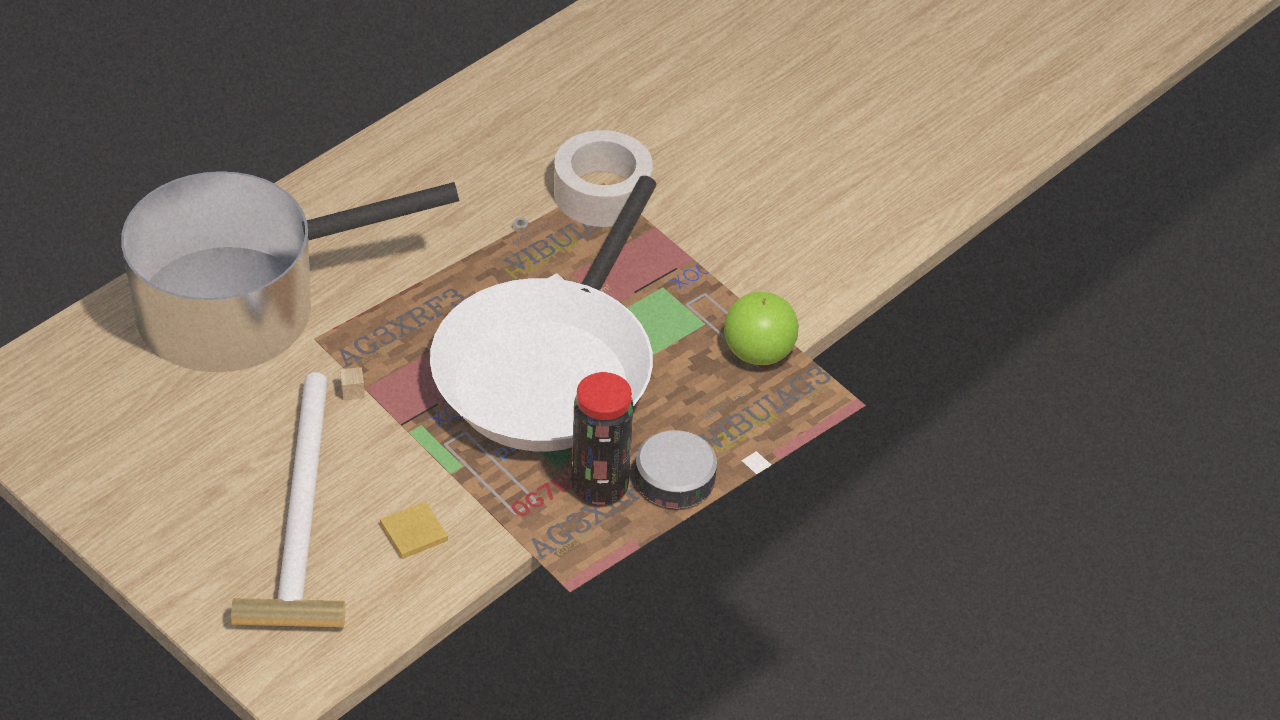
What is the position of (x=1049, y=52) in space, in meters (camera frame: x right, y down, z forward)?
(0.517, -0.388, 3.132)

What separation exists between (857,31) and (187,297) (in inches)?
38.80

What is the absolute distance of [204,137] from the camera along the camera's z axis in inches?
159.67

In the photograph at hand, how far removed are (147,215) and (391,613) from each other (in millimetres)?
562

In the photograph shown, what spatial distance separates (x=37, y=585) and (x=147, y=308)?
89.1 cm

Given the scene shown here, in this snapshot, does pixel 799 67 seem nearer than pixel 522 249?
No

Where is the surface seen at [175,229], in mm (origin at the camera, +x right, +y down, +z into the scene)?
(-520, -146, 2779)

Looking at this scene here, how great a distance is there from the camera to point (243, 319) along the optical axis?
264.5 cm

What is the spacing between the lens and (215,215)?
278.9 cm

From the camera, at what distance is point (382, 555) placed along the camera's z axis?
2534mm

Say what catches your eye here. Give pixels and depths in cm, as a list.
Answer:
- pan (541, 347): 273.7 cm

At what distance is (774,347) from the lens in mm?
2692

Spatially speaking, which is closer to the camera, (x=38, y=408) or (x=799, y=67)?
(x=38, y=408)

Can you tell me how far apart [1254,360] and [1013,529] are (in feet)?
1.762

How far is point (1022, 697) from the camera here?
3.358 m

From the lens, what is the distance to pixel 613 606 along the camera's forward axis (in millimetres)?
3434

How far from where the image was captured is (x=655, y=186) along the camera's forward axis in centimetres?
283.4

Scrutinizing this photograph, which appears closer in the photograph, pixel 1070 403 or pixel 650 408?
pixel 650 408
